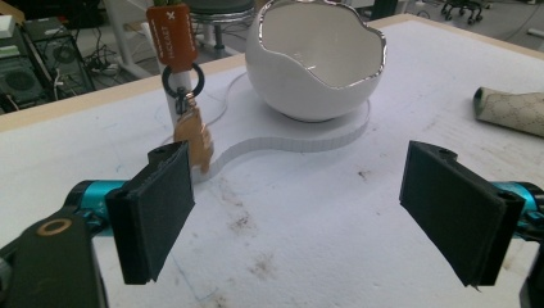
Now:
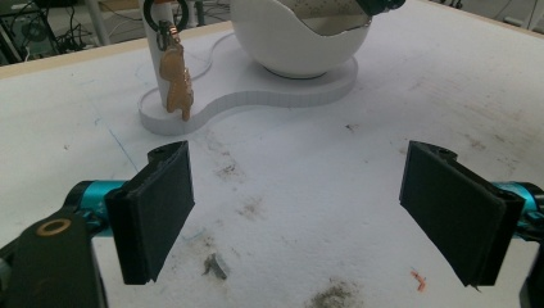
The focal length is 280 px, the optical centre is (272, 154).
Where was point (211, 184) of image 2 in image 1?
[224, 238]
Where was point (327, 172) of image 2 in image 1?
[339, 225]
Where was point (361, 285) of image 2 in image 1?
out of view
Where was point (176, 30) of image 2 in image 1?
[192, 94]
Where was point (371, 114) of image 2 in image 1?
[384, 159]
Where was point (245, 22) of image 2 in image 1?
[259, 73]
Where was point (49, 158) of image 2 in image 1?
hidden
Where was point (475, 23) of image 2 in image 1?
[493, 50]
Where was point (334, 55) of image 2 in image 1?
[346, 104]
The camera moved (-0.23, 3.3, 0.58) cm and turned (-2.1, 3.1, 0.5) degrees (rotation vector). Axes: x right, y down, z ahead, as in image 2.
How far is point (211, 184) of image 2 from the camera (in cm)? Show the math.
Match in image 1: (224, 238)
Lens distortion: small
With the camera's turn undone = (224, 238) rotated by (2.1, -3.1, -0.5) degrees = (210, 228)
Shift in y = 228 - 184 = 44 px
Pixels from centre = 228 - 154 = 74 px
Depth = (focal length * move down - pixels from centre * move ahead) / shift = (280 * 3.3 - 74 * 0.58) / 44 = (924 - 42.92) / 44 = 881.08 / 44 = 20.0 cm
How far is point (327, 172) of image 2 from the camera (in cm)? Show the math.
Match in image 1: (339, 225)
Lens distortion: small
With the camera's turn undone = (339, 225) rotated by (2.1, -3.1, -0.5) degrees = (323, 213)
Shift in y = 213 - 172 = 41 px
Pixels from centre = 213 - 154 = 59 px
Depth = (focal length * move down - pixels from centre * move ahead) / shift = (280 * 3.3 - 59 * 0.58) / 41 = (924 - 34.22) / 41 = 889.78 / 41 = 21.7 cm
